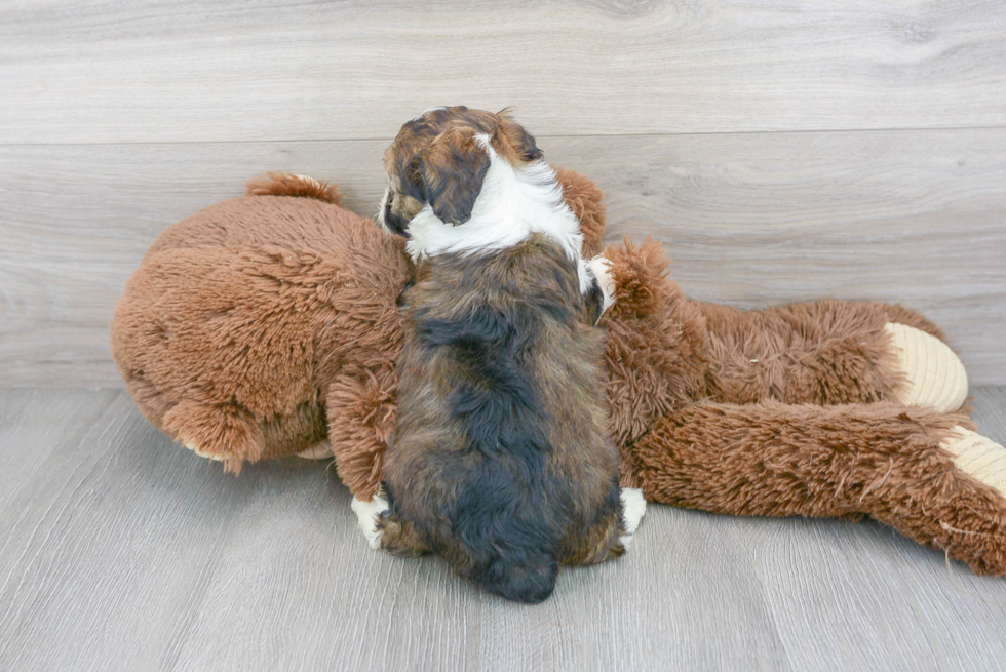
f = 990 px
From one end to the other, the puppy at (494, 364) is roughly 0.280 m.
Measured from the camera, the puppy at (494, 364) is 0.555 m away.
